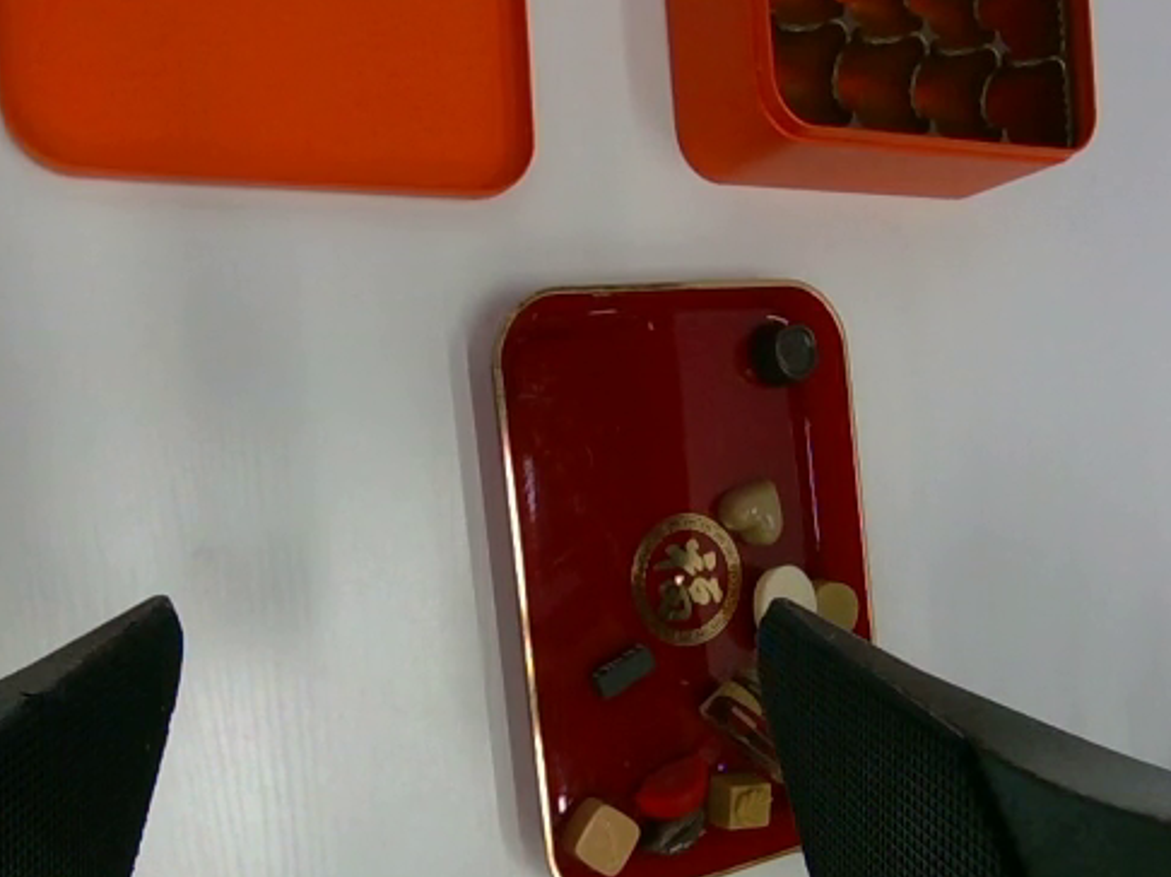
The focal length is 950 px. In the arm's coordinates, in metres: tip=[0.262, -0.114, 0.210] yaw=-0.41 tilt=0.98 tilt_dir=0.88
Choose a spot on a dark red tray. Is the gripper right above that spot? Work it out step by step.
Dark red tray: at (634, 408)
Spot straight below the gripper: (261, 589)
Error right in the picture ~ 0.149 m
Error up in the picture ~ 0.071 m
Picture right, in the arm's axes = (cos(yaw), sin(yaw)) = (cos(-0.41), sin(-0.41)) = (0.917, -0.399)
Picture up, in the arm's axes = (-sin(yaw), cos(yaw)) = (0.399, 0.917)
Move = error right * picture right + error up * picture up = 0.149 * (0.917, -0.399) + 0.071 * (0.399, 0.917) = (0.165, 0.006) m
Target = tip + move = (0.262, -0.114) + (0.165, 0.006) = (0.427, -0.108) m
Distance to move = sqrt(0.165**2 + 0.006**2) = 0.165 m
Lined up (within 0.02 m)? 0.165 >= 0.02, so no
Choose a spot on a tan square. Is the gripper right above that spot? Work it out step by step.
Tan square: at (740, 793)
Spot straight below the gripper: (261, 589)
Error right in the picture ~ 0.194 m
Error up in the picture ~ -0.087 m
Picture right, in the arm's axes = (cos(yaw), sin(yaw)) = (cos(-0.41), sin(-0.41)) = (0.917, -0.399)
Picture up, in the arm's axes = (-sin(yaw), cos(yaw)) = (0.399, 0.917)
Move = error right * picture right + error up * picture up = 0.194 * (0.917, -0.399) + (-0.087) * (0.399, 0.917) = (0.143, -0.157) m
Target = tip + move = (0.262, -0.114) + (0.143, -0.157) = (0.405, -0.271) m
Distance to move = sqrt(0.143**2 + (-0.157)**2) = 0.212 m
Lined up (within 0.02 m)? 0.212 >= 0.02, so no
